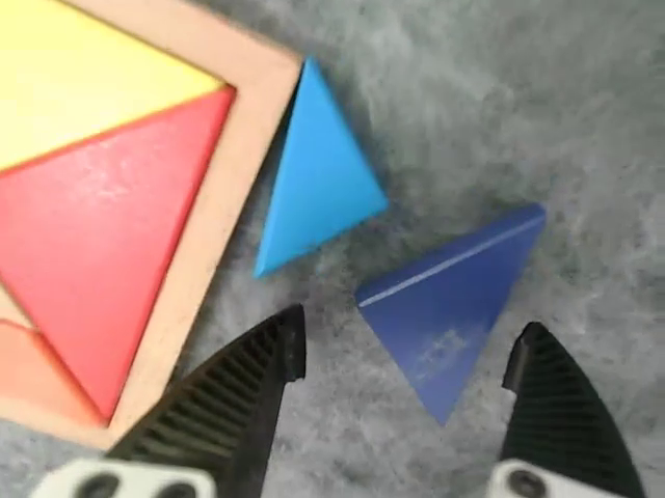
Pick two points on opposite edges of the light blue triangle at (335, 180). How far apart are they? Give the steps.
Real size ≈ 2.3 cm
Endpoints: (279, 167), (382, 192)
Size in the image = √((382 − 279)² + (192 − 167)²) = 106 px
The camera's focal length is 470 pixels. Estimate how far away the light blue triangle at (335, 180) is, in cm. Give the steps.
Distance from the camera = focal length × real size / size in the image = 470 × 2.3 / 106 = 10.2 cm
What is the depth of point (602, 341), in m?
0.128
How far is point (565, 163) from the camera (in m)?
0.108
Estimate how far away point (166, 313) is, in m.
0.118
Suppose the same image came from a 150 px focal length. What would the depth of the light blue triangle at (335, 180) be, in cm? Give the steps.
Distance from the camera = focal length × real size / size in the image = 150 × 2.3 / 106 = 3.3 cm
